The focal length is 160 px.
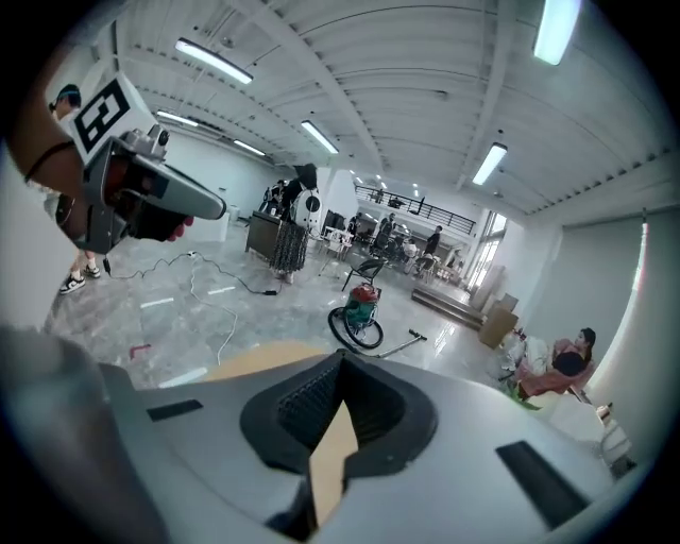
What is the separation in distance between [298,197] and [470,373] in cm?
284.1

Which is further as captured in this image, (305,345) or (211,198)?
(305,345)

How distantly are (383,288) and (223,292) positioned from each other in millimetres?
2873

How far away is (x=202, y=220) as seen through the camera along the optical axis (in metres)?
2.261

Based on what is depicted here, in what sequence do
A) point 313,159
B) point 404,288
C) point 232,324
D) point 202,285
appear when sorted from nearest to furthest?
point 232,324 < point 202,285 < point 404,288 < point 313,159

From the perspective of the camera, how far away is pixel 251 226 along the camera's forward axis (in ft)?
8.249

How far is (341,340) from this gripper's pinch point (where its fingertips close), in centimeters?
138.7

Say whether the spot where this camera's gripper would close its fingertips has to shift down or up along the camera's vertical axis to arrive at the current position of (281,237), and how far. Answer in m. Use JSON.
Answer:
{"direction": "up", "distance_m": 0.512}

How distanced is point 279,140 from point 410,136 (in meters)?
3.721

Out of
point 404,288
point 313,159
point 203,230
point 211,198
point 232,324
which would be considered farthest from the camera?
point 313,159

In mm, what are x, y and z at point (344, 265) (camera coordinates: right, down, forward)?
(55, -227, 4241)

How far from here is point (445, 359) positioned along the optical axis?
5.122ft

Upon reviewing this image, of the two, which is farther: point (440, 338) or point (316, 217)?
point (440, 338)

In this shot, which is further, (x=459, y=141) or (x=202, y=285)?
(x=459, y=141)

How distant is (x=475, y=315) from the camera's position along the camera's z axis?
3038 millimetres

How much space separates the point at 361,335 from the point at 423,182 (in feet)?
12.350

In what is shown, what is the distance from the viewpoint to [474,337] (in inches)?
94.22

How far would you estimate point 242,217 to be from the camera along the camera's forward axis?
531.7cm

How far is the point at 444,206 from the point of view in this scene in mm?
4904

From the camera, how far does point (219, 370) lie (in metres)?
0.364

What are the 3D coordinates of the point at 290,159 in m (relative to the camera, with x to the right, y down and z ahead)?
(-1.909, -4.172, 4.997)

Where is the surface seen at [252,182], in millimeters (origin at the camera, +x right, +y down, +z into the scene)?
(-3368, -3413, 5036)

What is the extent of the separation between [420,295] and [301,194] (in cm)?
323.8

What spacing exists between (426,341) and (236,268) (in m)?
2.709

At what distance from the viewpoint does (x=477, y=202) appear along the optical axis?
2798 millimetres

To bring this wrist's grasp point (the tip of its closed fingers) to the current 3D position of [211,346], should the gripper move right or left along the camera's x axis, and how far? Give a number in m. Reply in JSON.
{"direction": "left", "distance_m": 0.853}

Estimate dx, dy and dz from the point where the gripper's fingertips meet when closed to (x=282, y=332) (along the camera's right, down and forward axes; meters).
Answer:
(-0.498, 0.434, 1.138)
